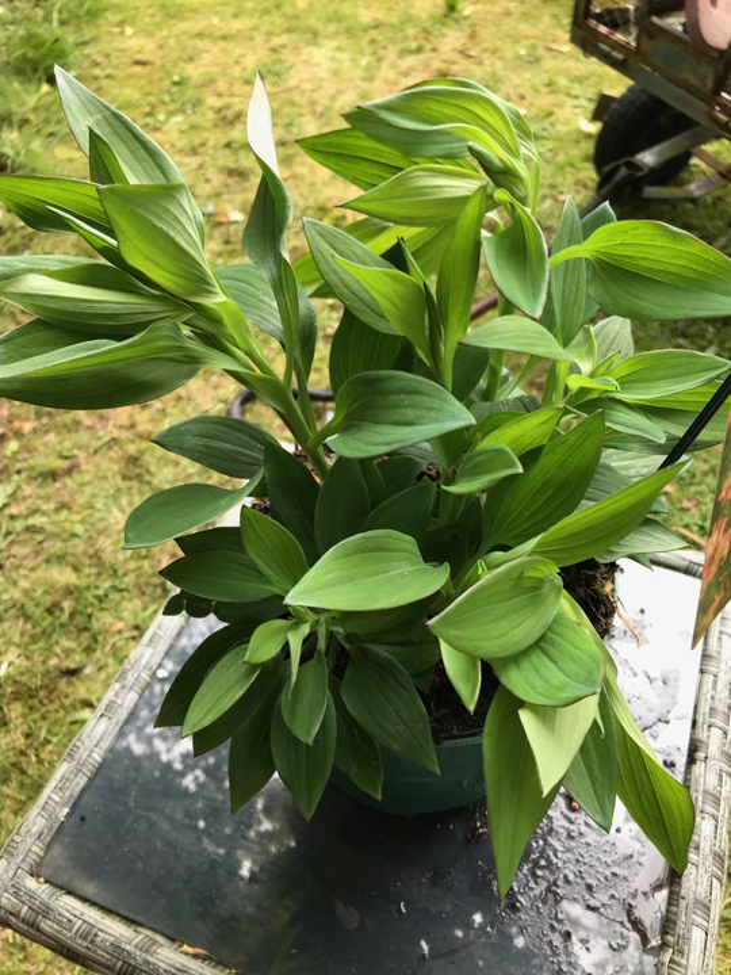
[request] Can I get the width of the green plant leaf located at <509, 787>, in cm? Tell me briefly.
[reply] The green plant leaf located at <509, 787> is approximately 4.1 centimeters in width.
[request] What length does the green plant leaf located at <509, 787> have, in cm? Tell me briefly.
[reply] At full length, the green plant leaf located at <509, 787> measures close to 12.1 centimeters.
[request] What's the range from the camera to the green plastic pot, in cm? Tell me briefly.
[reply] Along the camera's viewing axis, the green plastic pot is 87.4 centimeters out.
